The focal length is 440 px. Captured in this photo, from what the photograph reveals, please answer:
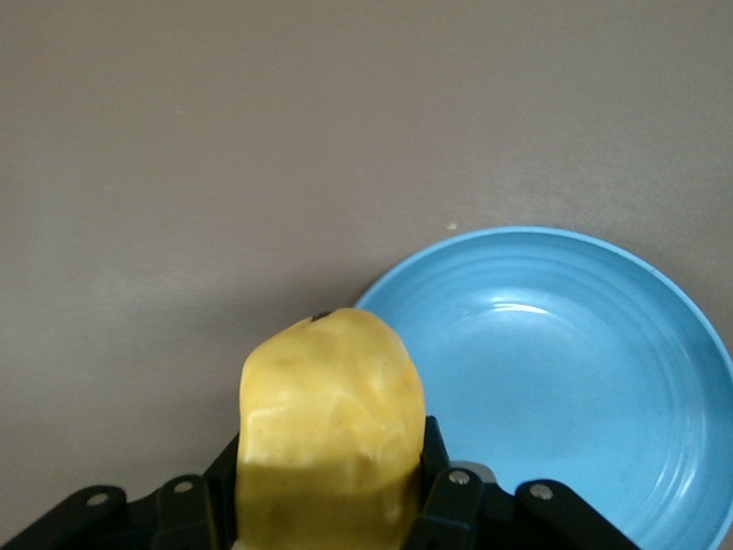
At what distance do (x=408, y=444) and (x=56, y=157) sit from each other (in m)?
0.281

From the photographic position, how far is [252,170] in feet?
0.828

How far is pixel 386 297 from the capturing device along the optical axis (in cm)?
22.3

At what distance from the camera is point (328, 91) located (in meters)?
0.244

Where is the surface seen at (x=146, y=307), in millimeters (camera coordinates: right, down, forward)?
(-135, 19, 267)

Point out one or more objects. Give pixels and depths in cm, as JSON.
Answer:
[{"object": "potato", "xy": [329, 429], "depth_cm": 12.4}]

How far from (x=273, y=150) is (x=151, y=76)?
0.090 meters

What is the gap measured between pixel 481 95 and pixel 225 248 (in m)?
0.164

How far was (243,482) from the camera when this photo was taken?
0.123 m

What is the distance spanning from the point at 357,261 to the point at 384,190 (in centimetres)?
4.1

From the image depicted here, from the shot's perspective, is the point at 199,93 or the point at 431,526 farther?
the point at 199,93

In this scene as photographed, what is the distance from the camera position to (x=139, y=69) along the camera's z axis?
0.262 m

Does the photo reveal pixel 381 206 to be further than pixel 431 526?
Yes

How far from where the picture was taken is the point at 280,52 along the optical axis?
24.7 cm

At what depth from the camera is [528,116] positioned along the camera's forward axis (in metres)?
0.227

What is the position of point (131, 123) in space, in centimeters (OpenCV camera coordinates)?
(-14.3, -9.2, 26.4)

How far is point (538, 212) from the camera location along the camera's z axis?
228 millimetres

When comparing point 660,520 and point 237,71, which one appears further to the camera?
point 237,71
